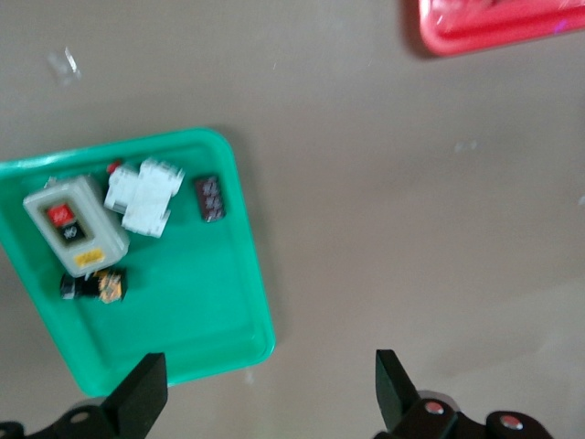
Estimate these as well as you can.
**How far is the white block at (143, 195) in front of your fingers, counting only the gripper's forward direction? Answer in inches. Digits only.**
8.9

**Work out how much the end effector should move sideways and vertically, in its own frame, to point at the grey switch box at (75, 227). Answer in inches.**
left by 8.7, then up by 1.6

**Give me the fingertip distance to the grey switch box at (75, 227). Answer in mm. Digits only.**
305

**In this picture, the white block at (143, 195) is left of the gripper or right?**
left

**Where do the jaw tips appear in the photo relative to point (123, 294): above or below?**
below

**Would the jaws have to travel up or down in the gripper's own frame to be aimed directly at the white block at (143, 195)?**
up

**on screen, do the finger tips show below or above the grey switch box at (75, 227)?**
below

